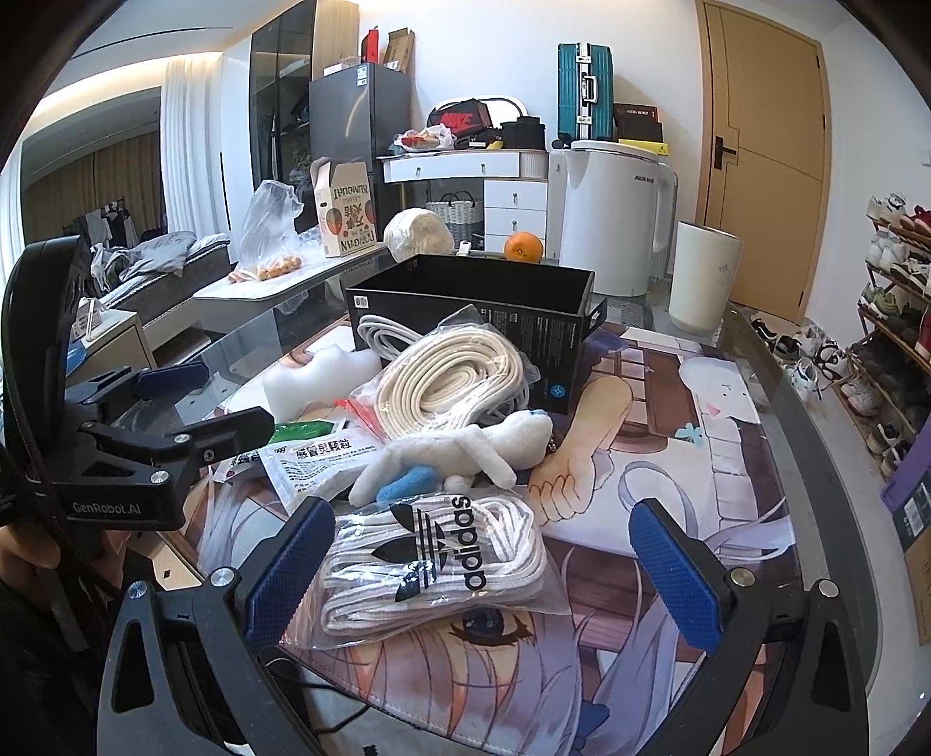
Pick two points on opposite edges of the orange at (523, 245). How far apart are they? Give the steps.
Physical size ≈ 6.3 cm
Edge pixels: (504, 244), (543, 248)
Size in the image = √((543 − 504)² + (248 − 244)²) = 39 px
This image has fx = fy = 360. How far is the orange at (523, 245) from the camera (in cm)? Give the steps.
Distance = focal length × physical size ÷ size in the image = 360 × 6.3 ÷ 39 = 58.2 cm
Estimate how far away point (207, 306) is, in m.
0.940
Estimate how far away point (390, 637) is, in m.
0.125
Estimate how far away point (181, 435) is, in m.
0.103
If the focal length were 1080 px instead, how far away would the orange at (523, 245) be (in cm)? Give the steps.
Distance = focal length × physical size ÷ size in the image = 1080 × 6.3 ÷ 39 = 174.5 cm
